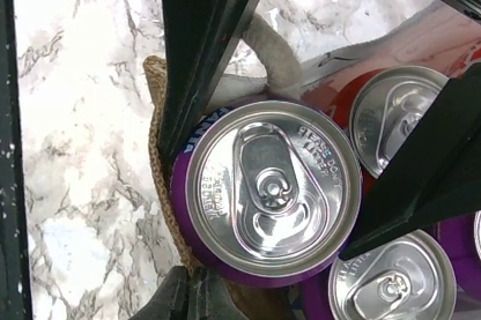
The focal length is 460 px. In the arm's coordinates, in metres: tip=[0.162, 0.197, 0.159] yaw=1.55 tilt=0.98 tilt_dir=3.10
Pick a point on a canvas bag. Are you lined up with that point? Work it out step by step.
Canvas bag: at (156, 170)
Where the gripper would land if it went straight down: (194, 271)
Error right in the image ≈ -0.013 m
Error up in the image ≈ 0.036 m
Image right, in the arm's axes = (cos(yaw), sin(yaw)) = (cos(1.55), sin(1.55)) = (0.021, 1.000)
Image up, in the arm's axes = (-sin(yaw), cos(yaw)) = (-1.000, 0.021)
Move = error right · image right + error up · image up = -0.013 · (0.021, 1.000) + 0.036 · (-1.000, 0.021) = (-0.036, -0.012) m
Goal = tip + move = (0.162, 0.197) + (-0.036, -0.012) = (0.126, 0.185) m
Distance to move = √((-0.036)² + (-0.012)²) = 0.038 m
Lined up (within 0.02 m)? 0.038 ≥ 0.02, so no
